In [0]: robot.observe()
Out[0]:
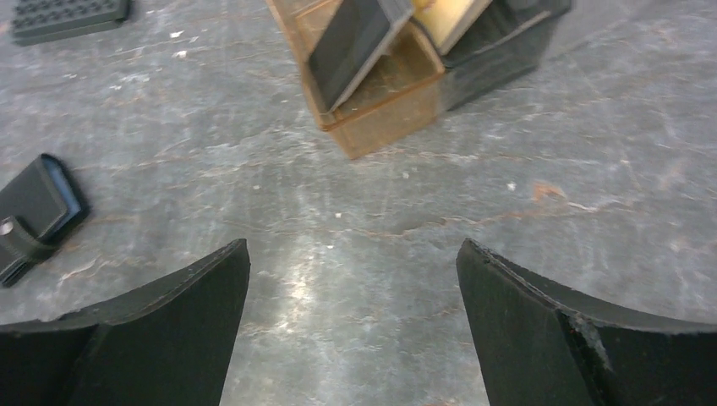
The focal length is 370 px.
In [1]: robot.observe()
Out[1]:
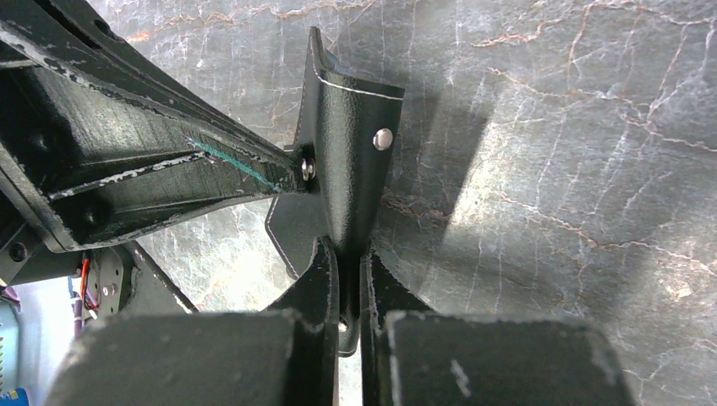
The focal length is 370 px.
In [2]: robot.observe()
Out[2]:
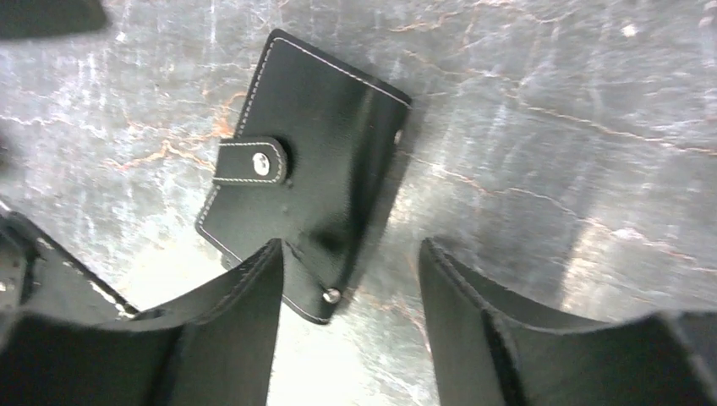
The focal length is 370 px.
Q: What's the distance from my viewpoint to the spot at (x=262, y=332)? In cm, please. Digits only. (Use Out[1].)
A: 3.3
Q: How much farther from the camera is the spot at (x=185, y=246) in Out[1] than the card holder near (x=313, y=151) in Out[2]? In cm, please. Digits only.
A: 11.0
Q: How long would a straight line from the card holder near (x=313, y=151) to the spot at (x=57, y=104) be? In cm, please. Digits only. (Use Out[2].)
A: 23.6
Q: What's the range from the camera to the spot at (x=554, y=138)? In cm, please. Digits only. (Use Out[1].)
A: 11.8
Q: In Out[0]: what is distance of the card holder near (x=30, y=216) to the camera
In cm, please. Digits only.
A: 30.8
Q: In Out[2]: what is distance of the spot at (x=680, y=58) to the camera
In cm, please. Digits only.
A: 11.5
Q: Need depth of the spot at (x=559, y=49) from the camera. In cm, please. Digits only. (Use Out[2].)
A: 12.9
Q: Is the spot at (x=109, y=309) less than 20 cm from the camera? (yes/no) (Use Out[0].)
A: yes
